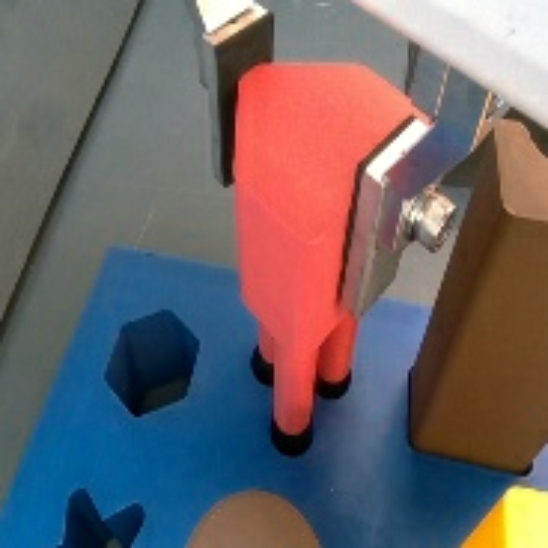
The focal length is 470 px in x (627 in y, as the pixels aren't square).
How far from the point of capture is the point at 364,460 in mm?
190

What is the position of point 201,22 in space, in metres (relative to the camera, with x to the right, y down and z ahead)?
(-0.022, -0.056, 0.142)

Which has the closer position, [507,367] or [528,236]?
[528,236]

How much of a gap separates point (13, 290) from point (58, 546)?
0.522 feet

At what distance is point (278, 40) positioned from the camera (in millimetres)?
435

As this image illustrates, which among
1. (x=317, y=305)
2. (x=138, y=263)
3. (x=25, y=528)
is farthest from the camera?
(x=138, y=263)

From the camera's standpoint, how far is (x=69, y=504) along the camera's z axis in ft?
0.597

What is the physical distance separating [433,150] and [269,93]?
0.055 metres

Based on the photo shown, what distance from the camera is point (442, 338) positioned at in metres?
0.160

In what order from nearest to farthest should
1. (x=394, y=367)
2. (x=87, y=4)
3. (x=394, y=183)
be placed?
(x=394, y=183), (x=394, y=367), (x=87, y=4)

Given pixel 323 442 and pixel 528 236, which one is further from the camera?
pixel 323 442

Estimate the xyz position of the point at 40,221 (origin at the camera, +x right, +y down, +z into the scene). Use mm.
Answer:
(-159, -27, 315)

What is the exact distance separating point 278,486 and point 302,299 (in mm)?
81

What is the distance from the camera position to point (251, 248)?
13.6 cm

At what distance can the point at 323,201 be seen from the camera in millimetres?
122

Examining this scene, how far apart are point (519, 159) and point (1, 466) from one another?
0.259 metres

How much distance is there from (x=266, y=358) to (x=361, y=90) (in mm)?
93

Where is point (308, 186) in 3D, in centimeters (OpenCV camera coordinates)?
(0.9, -1.7, 12.4)

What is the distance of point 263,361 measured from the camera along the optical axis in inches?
7.98

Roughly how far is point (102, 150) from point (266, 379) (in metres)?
0.233

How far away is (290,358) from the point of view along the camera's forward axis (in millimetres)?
159

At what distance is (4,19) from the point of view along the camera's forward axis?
0.335m
